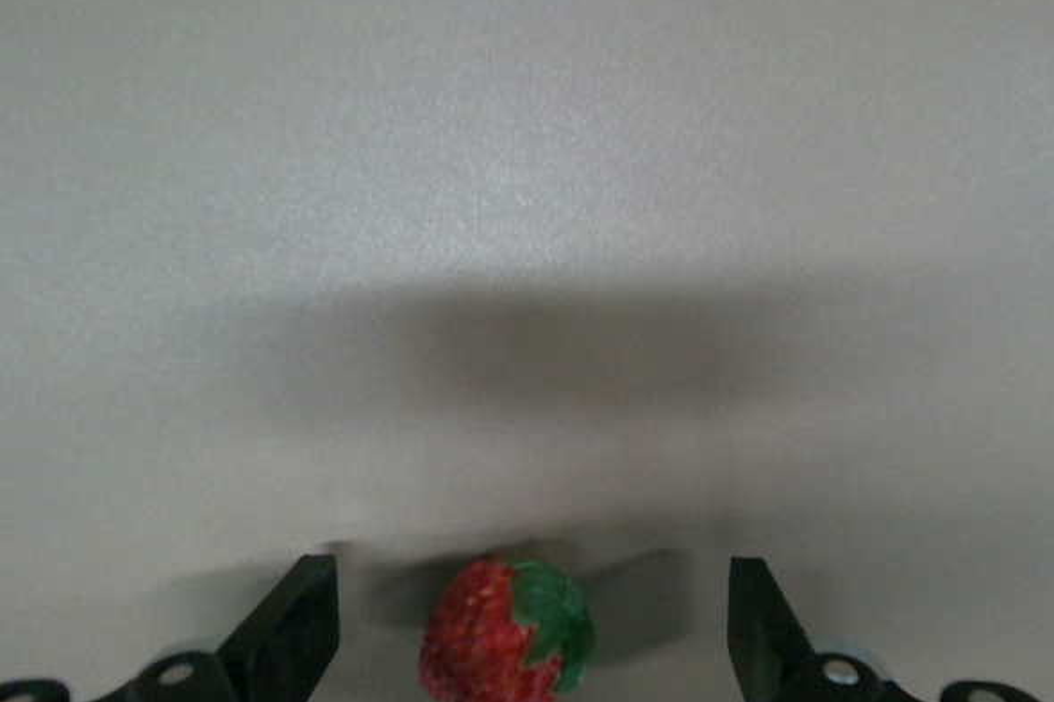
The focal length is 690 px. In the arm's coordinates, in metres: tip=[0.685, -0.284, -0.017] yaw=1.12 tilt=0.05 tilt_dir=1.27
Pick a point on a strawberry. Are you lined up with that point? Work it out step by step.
Strawberry: at (504, 665)
Going straight down, the gripper lands at: (533, 574)
Gap right in the image ≈ -0.006 m
Gap up in the image ≈ -0.002 m
Image right, in the arm's axes = (cos(yaw), sin(yaw)) = (cos(1.12), sin(1.12)) = (0.436, 0.900)
Image up, in the arm's axes = (-sin(yaw), cos(yaw)) = (-0.900, 0.436)
Move = gap right × image right + gap up × image up = -0.006 × (0.436, 0.900) + (-0.002) × (-0.900, 0.436) = (-0.001, -0.006) m
New position = tip + move = (0.685, -0.284) + (-0.001, -0.006) = (0.684, -0.290) m
Distance to move = √((-0.001)² + (-0.006)²) = 0.006 m
Lined up (within 0.02 m)? 0.006 < 0.02, so yes
